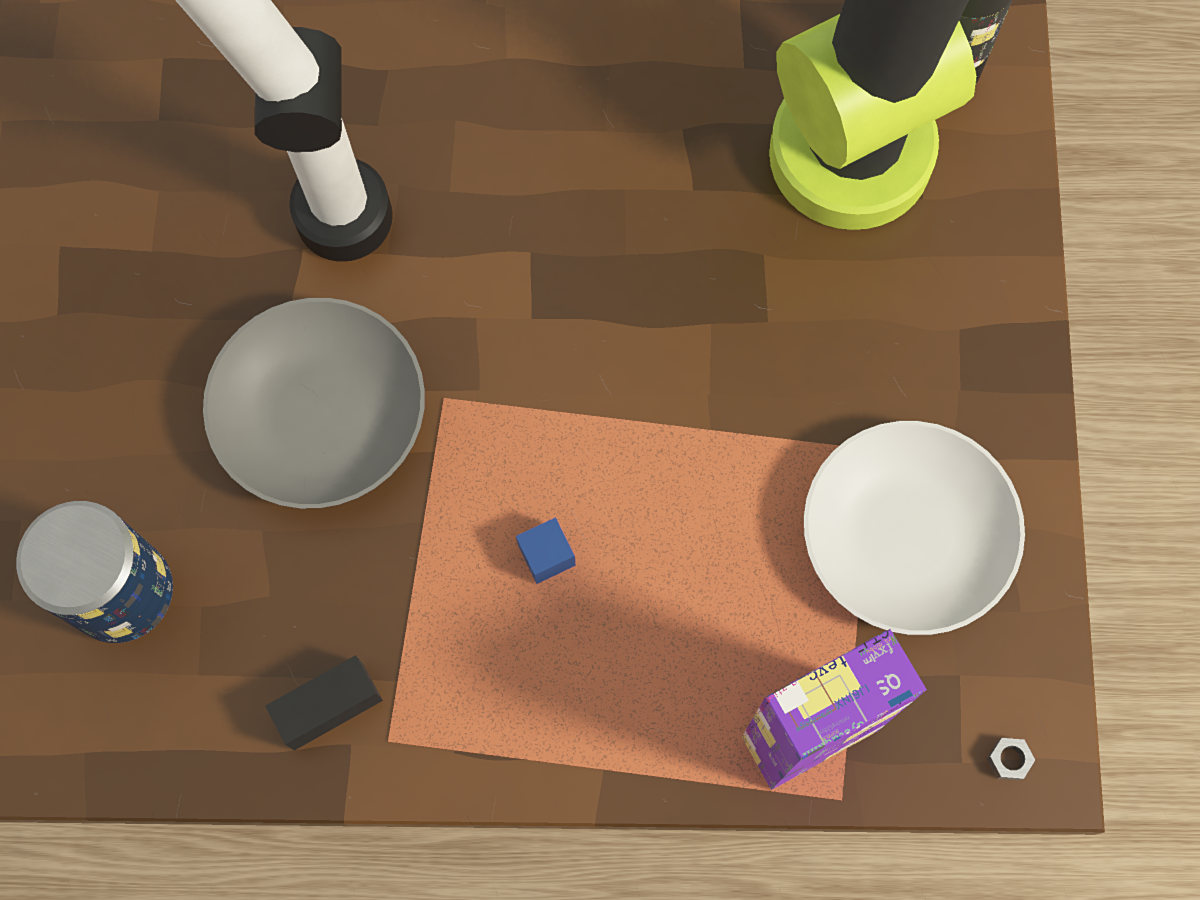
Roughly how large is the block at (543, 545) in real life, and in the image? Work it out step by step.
Real span ≈ 3.5 cm
Opposite edges: (535, 527), (557, 573)
Apparent span = √((557 - 535)² + (573 - 527)²) = 51 px
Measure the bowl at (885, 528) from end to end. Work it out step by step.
Real span ≈ 14.9 cm
Opposite edges: (804, 528), (1023, 528)
Apparent span = 1023 - 804 = 219 px
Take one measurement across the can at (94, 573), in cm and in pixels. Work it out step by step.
Real span ≈ 7.1 cm
Opposite edges: (65, 621), (126, 523)
Apparent span = √((126 - 65)² + (621 - 523)²) = 115 px
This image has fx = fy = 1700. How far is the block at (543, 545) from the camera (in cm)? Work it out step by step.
Distance from the camera = focal length · real span / apparent span = 1700 · 3.5 / 51 = 116.7 cm
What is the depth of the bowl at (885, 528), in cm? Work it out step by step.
Distance from the camera = focal length · real span / apparent span = 1700 · 14.9 / 219 = 115.7 cm
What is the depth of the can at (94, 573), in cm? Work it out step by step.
Distance from the camera = focal length · real span / apparent span = 1700 · 7.1 / 115 = 105.0 cm
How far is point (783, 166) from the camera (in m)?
1.233
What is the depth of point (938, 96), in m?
1.124
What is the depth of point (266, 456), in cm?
120.0
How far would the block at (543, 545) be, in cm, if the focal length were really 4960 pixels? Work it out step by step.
Distance from the camera = focal length · real span / apparent span = 4960 · 3.5 / 51 = 340.4 cm
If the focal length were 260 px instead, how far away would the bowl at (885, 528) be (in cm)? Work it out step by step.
Distance from the camera = focal length · real span / apparent span = 260 · 14.9 / 219 = 17.7 cm
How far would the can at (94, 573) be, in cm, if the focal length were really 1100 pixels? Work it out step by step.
Distance from the camera = focal length · real span / apparent span = 1100 · 7.1 / 115 = 67.9 cm
